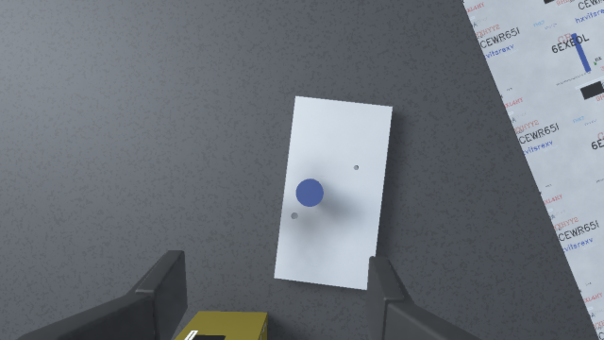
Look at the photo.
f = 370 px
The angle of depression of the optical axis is 88°.
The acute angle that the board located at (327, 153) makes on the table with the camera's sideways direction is 83°.
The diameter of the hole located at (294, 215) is 0.6 cm.
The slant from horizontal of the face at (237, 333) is 90°.
